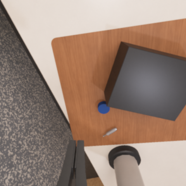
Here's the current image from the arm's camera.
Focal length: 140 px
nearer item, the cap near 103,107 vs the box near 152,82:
The box.
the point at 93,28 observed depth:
25.7 centimetres.
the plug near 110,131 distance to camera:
36.0 centimetres.
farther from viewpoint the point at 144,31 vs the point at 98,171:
The point at 98,171.
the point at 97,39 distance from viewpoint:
26.4 centimetres.
